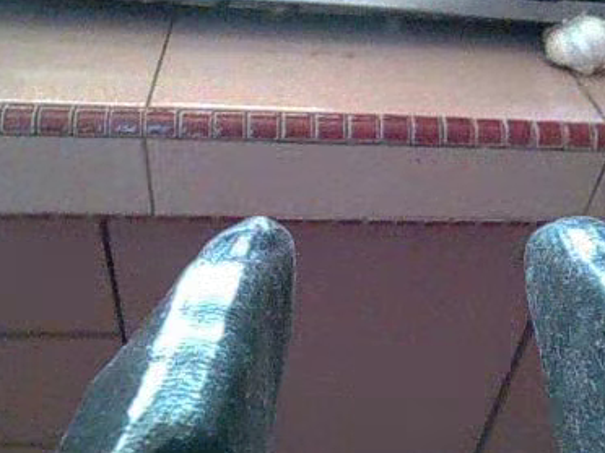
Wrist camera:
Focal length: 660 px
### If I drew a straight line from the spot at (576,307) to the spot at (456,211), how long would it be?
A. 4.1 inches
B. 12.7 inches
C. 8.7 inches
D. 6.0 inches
B

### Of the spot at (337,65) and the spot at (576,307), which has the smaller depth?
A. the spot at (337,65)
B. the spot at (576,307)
B

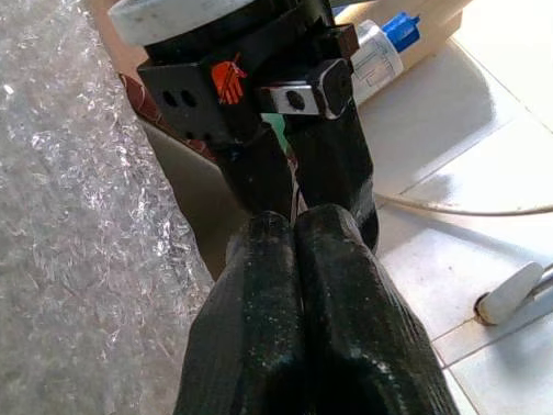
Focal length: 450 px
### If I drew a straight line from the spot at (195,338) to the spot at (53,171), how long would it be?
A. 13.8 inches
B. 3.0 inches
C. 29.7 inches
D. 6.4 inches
B

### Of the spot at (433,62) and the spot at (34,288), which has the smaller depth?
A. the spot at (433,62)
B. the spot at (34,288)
B

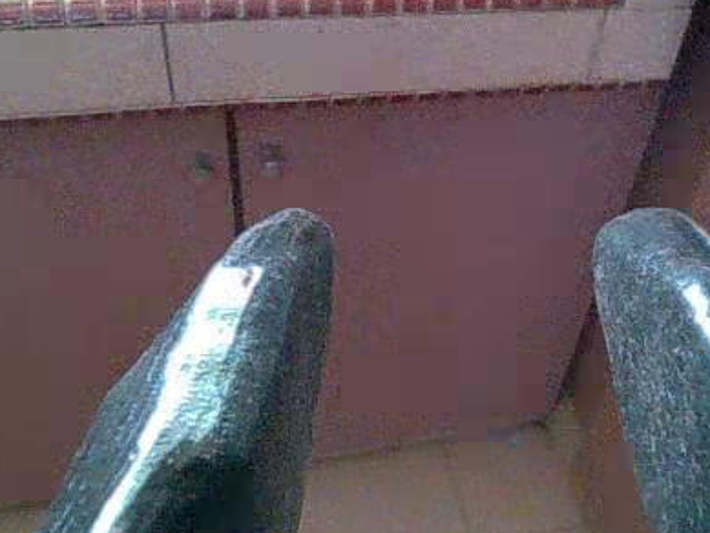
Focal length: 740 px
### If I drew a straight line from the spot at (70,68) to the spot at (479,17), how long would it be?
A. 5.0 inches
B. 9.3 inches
B

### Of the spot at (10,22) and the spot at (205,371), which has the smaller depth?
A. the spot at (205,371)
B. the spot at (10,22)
A

